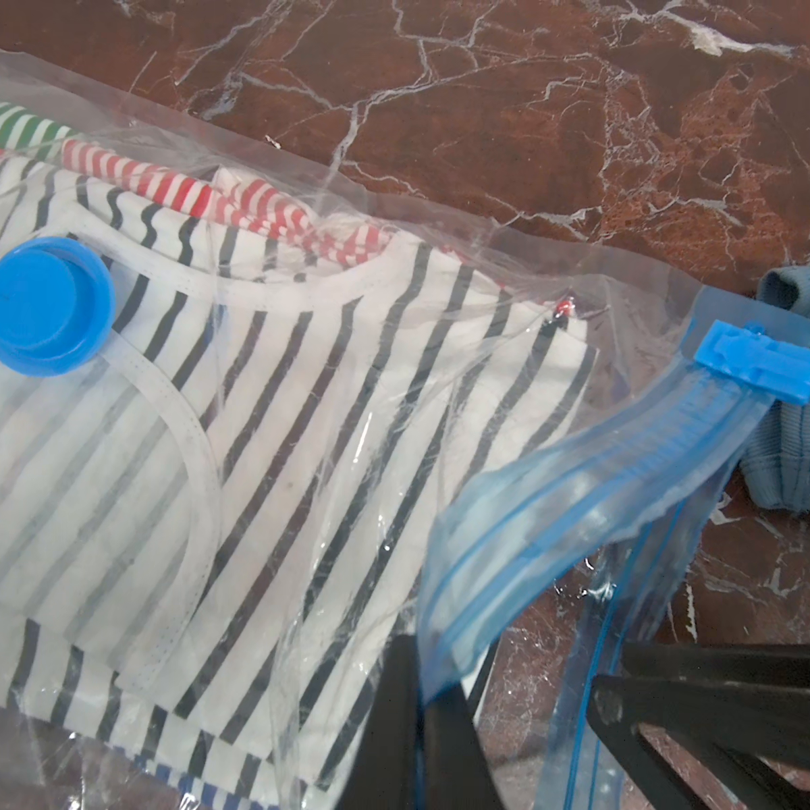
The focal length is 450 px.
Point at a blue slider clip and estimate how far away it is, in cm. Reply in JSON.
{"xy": [786, 369], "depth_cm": 13.8}
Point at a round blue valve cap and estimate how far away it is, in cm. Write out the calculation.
Position in the image: (48, 288)
Edge pixels: (47, 237), (47, 376)
Apparent span = 376 - 237 = 139 px
Physical span ≈ 5.1 cm
Depth = focal length × physical span / apparent span = 450 × 5.1 / 139 = 16.5 cm
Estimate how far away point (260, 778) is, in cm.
15.9
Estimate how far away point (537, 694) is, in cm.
18.7
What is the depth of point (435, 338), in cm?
19.6
